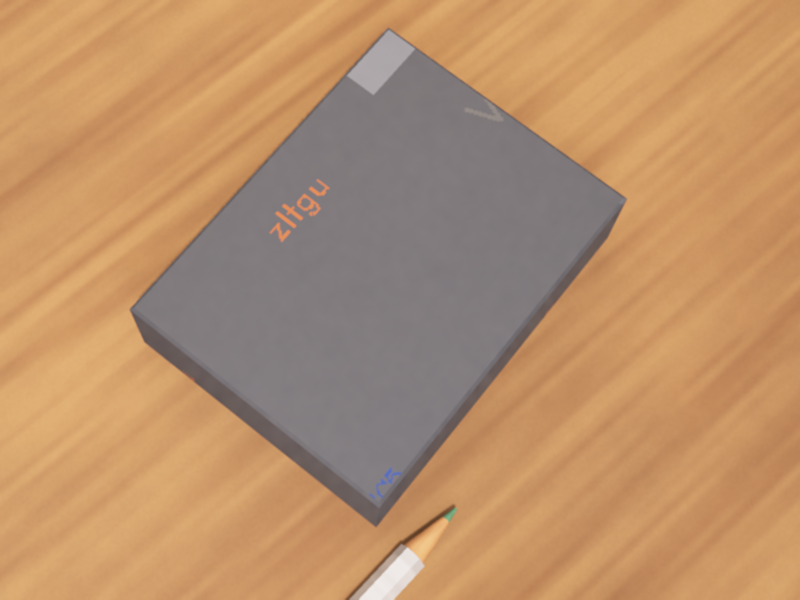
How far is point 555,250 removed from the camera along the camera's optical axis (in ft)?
0.996

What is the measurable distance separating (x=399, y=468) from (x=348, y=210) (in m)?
0.060

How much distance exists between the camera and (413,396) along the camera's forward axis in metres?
0.291

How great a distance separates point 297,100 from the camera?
13.44 inches

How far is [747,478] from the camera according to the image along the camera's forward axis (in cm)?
31.4

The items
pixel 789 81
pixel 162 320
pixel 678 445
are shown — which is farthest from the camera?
pixel 789 81

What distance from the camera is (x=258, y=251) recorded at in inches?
11.83

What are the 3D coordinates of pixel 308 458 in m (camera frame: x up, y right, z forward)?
(-0.034, -0.020, 0.294)

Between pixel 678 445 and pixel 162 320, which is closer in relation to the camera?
pixel 162 320

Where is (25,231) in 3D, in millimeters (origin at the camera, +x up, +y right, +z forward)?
(16, -90, 327)

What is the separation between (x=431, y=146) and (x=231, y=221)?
4.9 cm

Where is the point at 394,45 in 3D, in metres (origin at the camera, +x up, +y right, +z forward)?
(0.060, -0.001, 0.319)

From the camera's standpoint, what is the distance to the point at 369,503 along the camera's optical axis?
0.287m

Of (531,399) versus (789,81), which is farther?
(789,81)

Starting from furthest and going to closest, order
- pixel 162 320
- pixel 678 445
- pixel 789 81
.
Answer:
pixel 789 81 > pixel 678 445 > pixel 162 320

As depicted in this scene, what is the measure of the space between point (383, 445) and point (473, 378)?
0.024 meters

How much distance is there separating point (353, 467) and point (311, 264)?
1.82 inches

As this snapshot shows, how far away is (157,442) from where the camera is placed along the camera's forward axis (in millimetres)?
311

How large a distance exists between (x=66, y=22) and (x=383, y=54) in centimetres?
8.6

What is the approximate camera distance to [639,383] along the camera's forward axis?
32.1 cm

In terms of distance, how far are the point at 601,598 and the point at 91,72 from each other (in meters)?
0.178

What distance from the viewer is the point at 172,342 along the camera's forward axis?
293 millimetres
